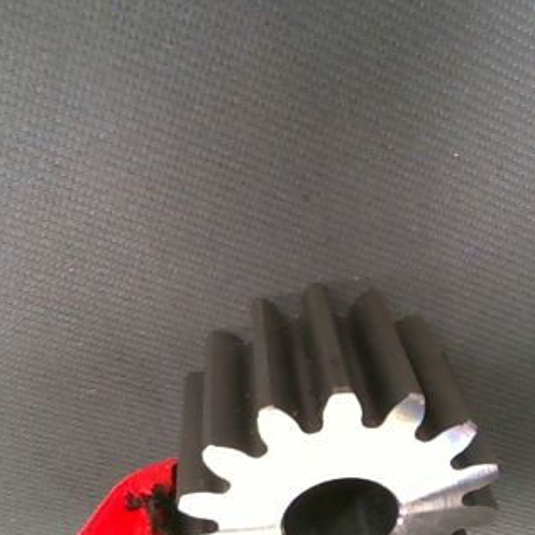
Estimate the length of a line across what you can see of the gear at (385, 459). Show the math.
Actual span ≈ 4.0 cm
Opposite edges: (183, 440), (496, 470)
Apparent span = √((496 − 183)² + (470 − 440)²) = 314 px
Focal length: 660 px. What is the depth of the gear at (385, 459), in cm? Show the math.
Distance from the camera = focal length × actual span ÷ apparent span = 660 × 4.0 ÷ 314 = 8.4 cm
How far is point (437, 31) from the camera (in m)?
0.08
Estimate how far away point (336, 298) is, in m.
0.10
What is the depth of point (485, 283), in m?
0.10
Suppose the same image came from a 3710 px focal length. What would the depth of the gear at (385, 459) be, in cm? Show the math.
Distance from the camera = focal length × actual span ÷ apparent span = 3710 × 4.0 ÷ 314 = 47.3 cm
